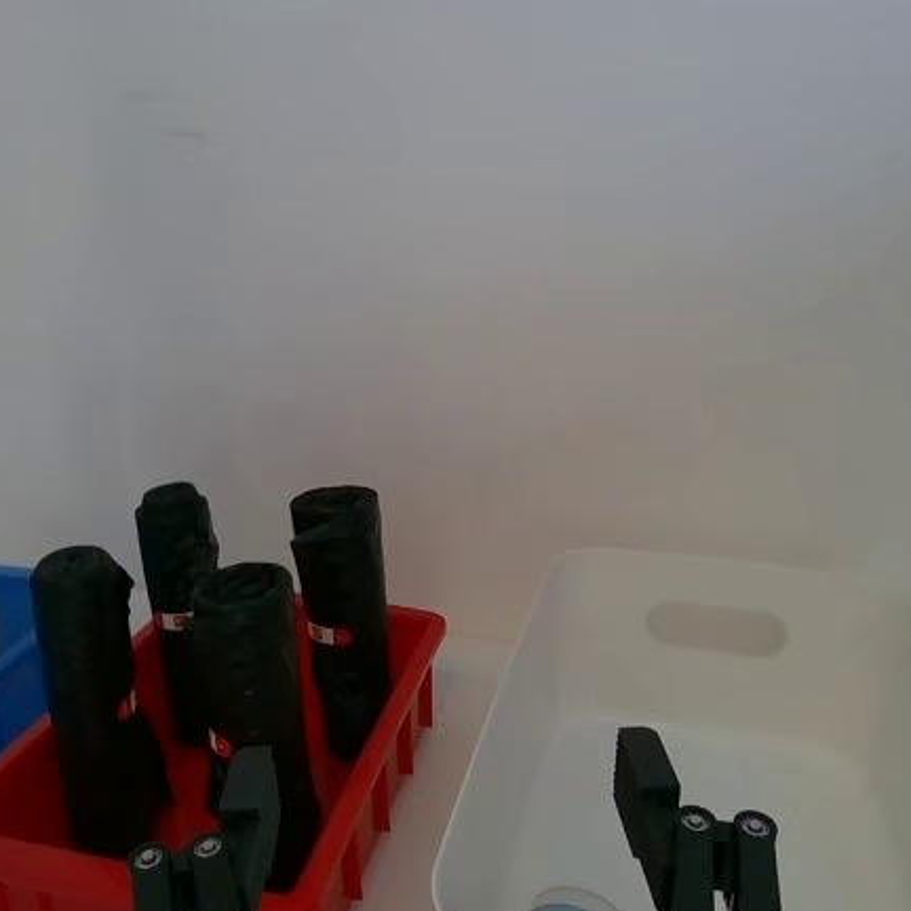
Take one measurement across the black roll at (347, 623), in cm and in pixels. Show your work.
True size ≈ 4.1 cm
Edges: (310, 626), (386, 620)
Apparent size = √((386 - 310)² + (626 - 620)²) = 76 px
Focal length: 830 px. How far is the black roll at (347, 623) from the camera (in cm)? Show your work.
Depth = focal length × true size / apparent size = 830 × 4.1 / 76 = 44.8 cm
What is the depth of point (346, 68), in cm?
49.4
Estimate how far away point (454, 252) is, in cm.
51.8
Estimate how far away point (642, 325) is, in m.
0.504
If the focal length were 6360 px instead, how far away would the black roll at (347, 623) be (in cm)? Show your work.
Depth = focal length × true size / apparent size = 6360 × 4.1 / 76 = 343.1 cm
